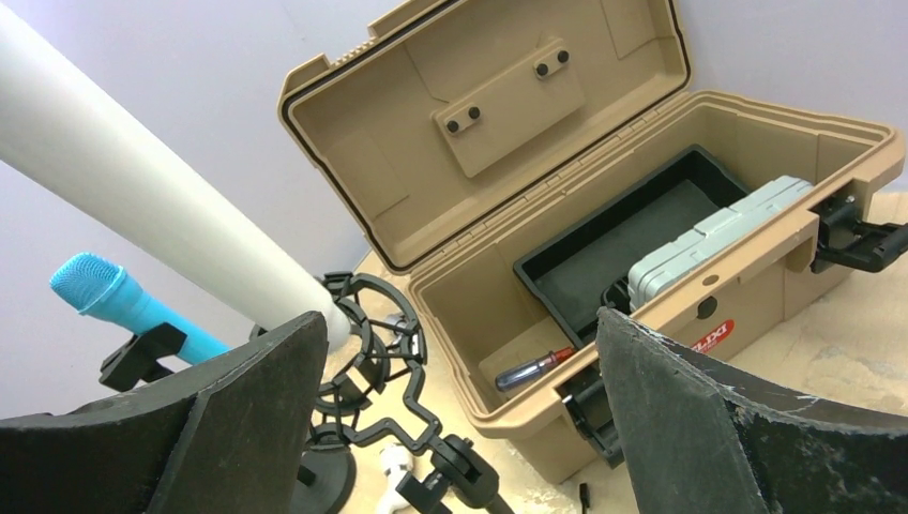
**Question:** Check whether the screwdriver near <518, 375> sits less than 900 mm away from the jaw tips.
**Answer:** yes

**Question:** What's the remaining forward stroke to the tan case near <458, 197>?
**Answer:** 36.8 cm

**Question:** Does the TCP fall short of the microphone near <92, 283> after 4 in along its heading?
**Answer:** yes

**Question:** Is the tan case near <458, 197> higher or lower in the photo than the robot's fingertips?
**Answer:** higher

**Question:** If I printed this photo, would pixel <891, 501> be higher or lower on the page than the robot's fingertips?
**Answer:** lower

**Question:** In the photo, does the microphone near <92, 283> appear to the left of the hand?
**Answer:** yes

